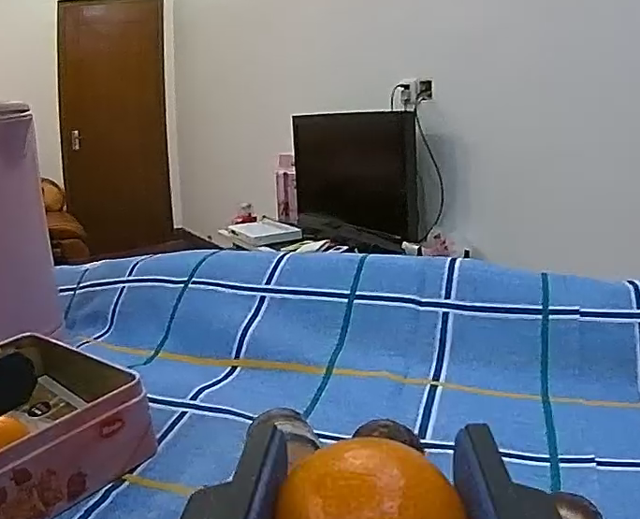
<question>I want to know how far the surface at column 390, row 96 is from the camera. No need to be exact.</question>
<answer>Roughly 2.1 metres.</answer>
<question>What depth would a depth sensor at the camera report for the surface at column 252, row 371? No need to be exact.</question>
<answer>The camera is 0.4 metres from the surface at column 252, row 371.</answer>
<question>Seen from the camera, which is farther off, the surface at column 440, row 221 or the surface at column 327, row 172?</question>
<answer>The surface at column 327, row 172, by depth.</answer>
<question>For this photo, is the surface at column 351, row 470 or the surface at column 201, row 45 closer to the camera?</question>
<answer>It looks like the surface at column 351, row 470 is nearer.</answer>
<question>I want to know how far the surface at column 392, row 198 is from the camera. No need to be exact.</question>
<answer>About 2.0 metres.</answer>
<question>How far is the surface at column 440, row 221 to the surface at column 390, row 96? No need to be exact.</question>
<answer>About 0.5 metres.</answer>
<question>Please estimate how far the surface at column 392, row 198 lies from the surface at column 201, row 45. No need to be exact.</question>
<answer>I get 2.4 metres.</answer>
